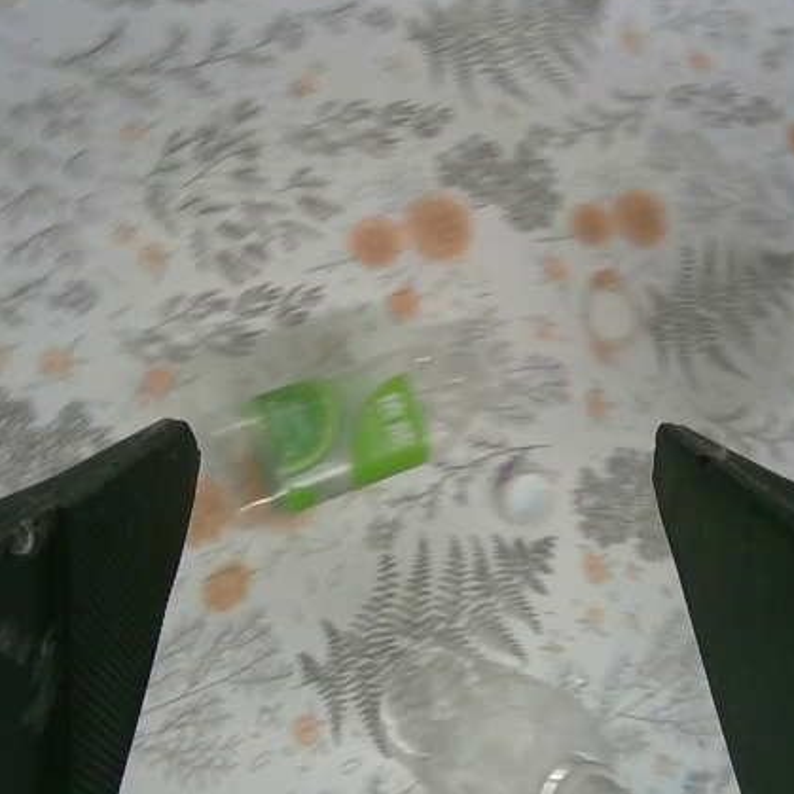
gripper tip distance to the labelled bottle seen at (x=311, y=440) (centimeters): 19.0
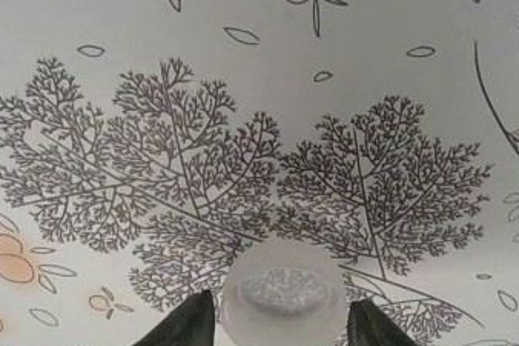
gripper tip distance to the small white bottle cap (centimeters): 0.9
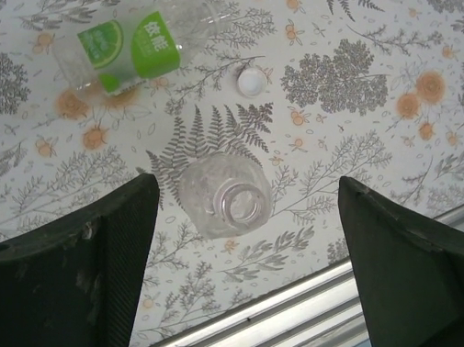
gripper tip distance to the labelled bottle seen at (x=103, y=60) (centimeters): 21.1
